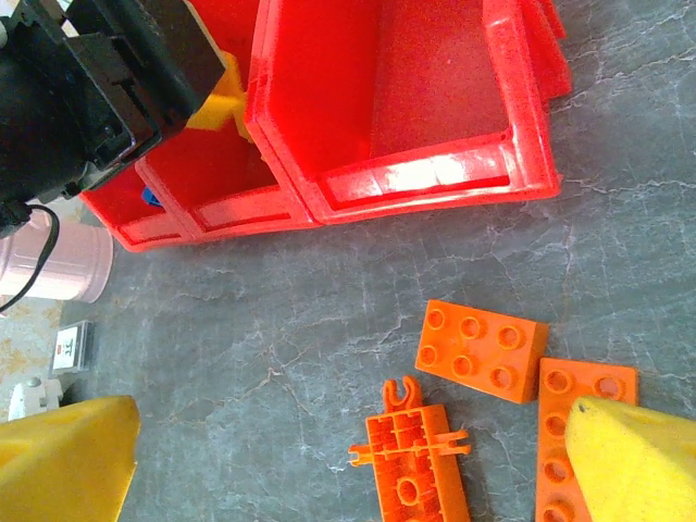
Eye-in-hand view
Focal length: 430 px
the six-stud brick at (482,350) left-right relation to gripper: right
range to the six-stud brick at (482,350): 0.172 m
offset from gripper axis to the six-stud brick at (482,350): 0.052 m to the right; 0.036 m down
